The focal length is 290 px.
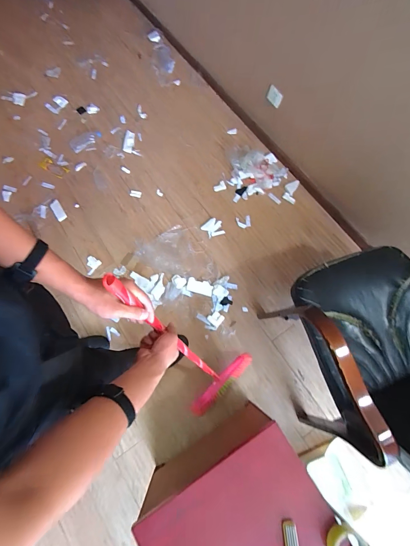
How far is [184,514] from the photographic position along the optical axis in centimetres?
86.7

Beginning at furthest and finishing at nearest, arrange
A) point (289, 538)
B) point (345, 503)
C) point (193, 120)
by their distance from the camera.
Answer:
point (193, 120)
point (345, 503)
point (289, 538)

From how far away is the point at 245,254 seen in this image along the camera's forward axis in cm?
149.7

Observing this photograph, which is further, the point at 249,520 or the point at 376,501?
the point at 376,501

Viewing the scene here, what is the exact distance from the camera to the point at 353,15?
3.535 feet

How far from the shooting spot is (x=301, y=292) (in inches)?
41.40

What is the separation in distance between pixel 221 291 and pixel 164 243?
1.270 feet

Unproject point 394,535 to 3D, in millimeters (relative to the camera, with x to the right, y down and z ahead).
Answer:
(695, 953, 1183)

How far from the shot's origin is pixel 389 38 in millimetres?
1094

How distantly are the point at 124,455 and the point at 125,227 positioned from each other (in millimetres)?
1040

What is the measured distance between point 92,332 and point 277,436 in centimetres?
91.3

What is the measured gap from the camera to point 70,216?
1.518 meters

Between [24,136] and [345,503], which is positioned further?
[24,136]

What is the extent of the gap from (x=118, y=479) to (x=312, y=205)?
158.6 centimetres

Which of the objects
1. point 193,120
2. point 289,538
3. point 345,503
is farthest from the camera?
point 193,120

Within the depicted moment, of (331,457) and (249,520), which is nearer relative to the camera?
(249,520)

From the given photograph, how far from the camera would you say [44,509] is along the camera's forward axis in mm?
322

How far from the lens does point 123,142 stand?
1.621 meters

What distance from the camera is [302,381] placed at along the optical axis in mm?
1357

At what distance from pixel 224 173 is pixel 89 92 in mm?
1020

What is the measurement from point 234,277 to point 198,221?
0.359m

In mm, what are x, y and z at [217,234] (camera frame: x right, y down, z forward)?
(61, -219, 1518)

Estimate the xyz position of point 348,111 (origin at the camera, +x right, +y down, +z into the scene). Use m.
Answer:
(0.700, -0.807, 1.382)
